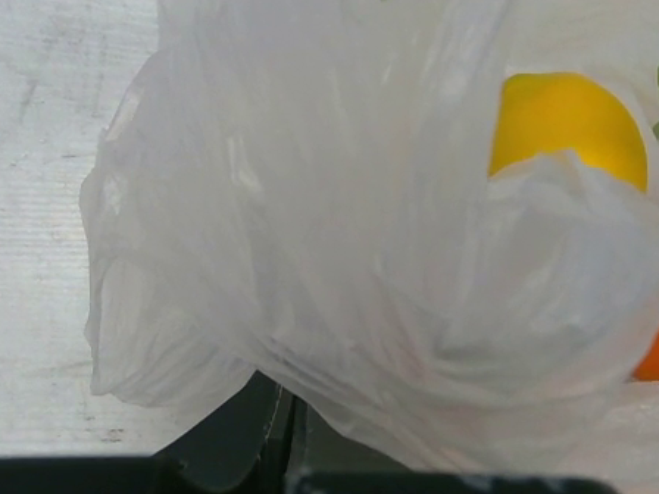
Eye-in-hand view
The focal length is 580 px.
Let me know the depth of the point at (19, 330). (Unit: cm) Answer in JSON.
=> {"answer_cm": 23.6}
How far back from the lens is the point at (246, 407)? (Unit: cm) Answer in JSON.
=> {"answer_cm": 9.7}
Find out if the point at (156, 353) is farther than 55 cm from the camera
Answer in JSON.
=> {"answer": false}
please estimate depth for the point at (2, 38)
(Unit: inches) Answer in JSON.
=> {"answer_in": 9.7}
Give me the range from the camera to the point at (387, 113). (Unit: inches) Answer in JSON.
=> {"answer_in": 10.8}
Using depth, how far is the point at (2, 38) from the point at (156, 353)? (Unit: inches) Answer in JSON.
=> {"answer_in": 5.8}
